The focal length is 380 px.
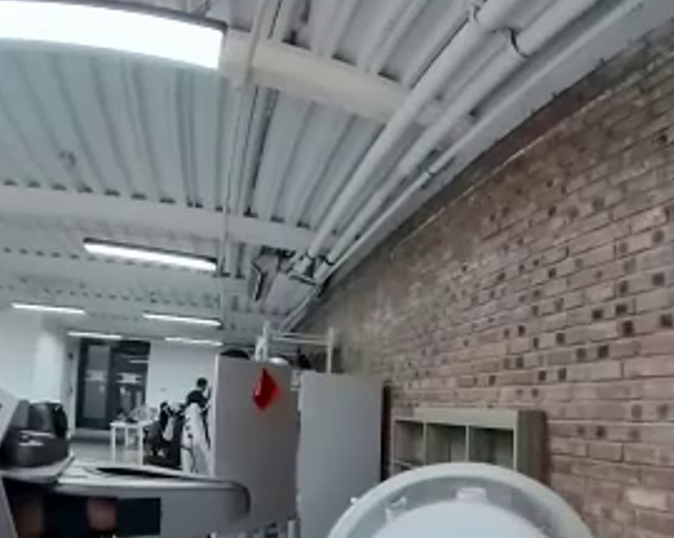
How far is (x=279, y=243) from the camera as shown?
3597 mm

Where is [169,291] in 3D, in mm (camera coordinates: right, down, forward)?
(-2055, 216, 4780)

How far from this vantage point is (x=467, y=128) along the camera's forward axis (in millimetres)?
1689

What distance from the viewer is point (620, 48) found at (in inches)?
40.78

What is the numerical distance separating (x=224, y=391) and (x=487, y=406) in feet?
3.788

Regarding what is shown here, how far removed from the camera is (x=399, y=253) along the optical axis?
2446 millimetres

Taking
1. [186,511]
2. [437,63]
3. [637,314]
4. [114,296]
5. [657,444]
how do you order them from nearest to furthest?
1. [186,511]
2. [657,444]
3. [637,314]
4. [437,63]
5. [114,296]

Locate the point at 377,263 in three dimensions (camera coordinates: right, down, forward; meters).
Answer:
(0.288, -0.041, 2.835)

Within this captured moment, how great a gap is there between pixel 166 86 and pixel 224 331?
3.392m

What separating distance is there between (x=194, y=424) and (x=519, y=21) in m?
2.290

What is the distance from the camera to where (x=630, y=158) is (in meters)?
0.919

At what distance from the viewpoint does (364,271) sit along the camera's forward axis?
308.5 cm

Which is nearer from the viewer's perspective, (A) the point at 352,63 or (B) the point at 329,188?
(A) the point at 352,63

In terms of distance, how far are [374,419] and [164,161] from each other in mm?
2306

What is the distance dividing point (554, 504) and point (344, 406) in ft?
6.866

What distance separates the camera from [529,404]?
3.563ft

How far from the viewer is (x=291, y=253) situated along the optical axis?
4086mm

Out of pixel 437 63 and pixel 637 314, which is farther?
pixel 437 63

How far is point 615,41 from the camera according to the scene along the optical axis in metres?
1.039

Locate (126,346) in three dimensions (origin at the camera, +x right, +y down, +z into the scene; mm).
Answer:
(-2945, 935, 5211)

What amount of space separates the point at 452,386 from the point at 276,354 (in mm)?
2119

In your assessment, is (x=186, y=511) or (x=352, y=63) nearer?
(x=186, y=511)

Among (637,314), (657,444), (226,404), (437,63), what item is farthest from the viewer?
(226,404)
